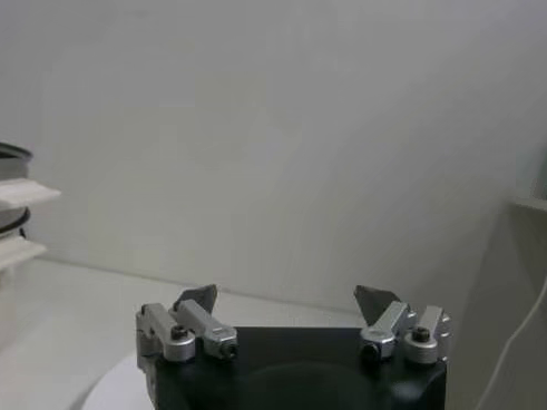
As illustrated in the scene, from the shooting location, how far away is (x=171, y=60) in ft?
2.072

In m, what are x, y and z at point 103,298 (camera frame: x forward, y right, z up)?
(0.567, -0.265, -0.144)

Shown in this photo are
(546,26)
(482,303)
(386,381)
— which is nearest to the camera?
(386,381)

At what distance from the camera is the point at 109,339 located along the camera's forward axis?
1.515 ft

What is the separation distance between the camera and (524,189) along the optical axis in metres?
0.647

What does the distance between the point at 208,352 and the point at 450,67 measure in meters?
0.634

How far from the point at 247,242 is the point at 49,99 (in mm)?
433

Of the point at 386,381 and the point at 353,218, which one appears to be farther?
the point at 353,218

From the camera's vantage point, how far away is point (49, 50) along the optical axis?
0.637 metres

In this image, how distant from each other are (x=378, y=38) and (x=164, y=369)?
2.020ft

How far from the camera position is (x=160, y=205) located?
26.11 inches

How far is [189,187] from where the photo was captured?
658 mm

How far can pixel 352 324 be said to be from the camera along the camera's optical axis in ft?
2.106

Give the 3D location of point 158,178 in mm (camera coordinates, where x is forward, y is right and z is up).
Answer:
(657, -205, 47)

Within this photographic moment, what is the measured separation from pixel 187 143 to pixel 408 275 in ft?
1.524

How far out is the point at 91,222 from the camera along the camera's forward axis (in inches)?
26.33

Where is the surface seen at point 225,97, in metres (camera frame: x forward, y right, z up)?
(0.633, -0.083, 0.184)

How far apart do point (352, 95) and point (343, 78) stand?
31mm

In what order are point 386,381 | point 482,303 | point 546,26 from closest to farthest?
point 386,381, point 546,26, point 482,303

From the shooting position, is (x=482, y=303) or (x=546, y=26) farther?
(x=482, y=303)

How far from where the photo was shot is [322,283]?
0.682 m

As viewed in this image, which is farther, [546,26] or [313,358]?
[546,26]

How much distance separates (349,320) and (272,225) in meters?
0.219
